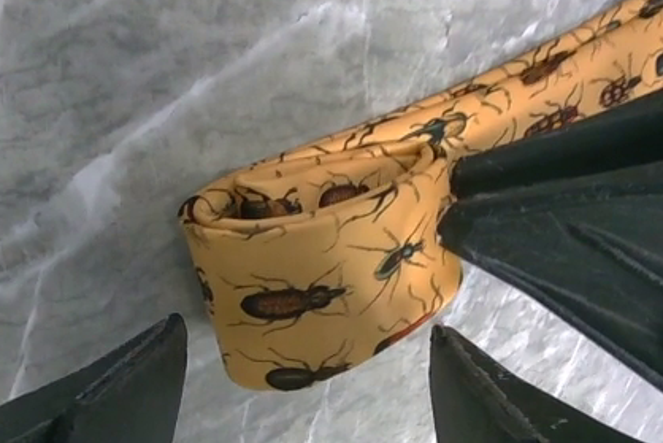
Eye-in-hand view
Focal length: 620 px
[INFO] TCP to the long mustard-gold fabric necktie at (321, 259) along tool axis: 1.2 cm
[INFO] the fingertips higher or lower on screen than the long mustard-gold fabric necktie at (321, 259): lower
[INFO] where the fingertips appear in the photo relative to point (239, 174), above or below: below
